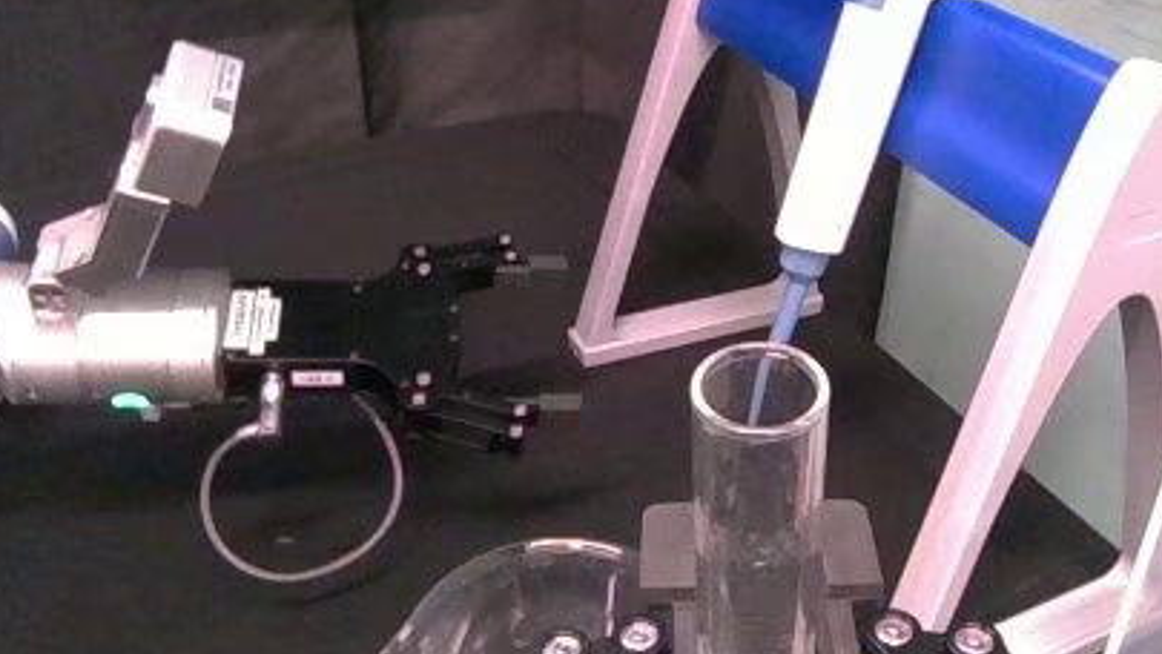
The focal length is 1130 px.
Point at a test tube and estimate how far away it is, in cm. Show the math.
Position in the image: (758, 474)
Opposite edges: (695, 555), (819, 555)
Size in pixels = 819 − 695 = 124 px
Physical size ≈ 1.5 cm
Distance = focal length × physical size / size in pixels = 1130 × 1.5 / 124 = 13.7 cm
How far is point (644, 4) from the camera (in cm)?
97.9
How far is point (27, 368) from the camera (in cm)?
43.5
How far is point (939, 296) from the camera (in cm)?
110.0
